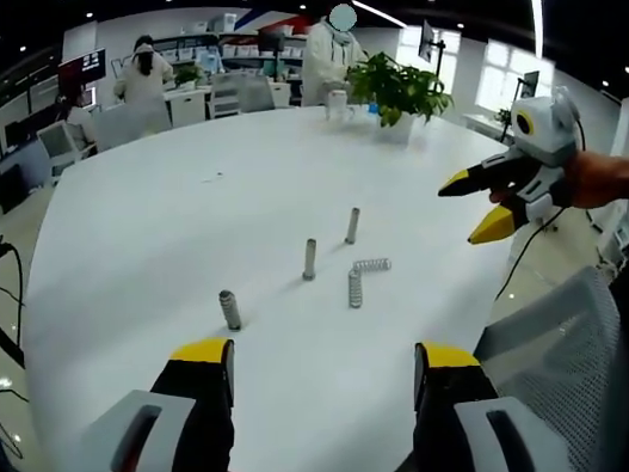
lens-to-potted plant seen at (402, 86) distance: 27.8 inches
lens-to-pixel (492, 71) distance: 135.1 inches
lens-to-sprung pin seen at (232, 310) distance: 9.1 inches
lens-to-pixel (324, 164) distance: 24.8 inches
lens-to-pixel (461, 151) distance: 37.1 inches
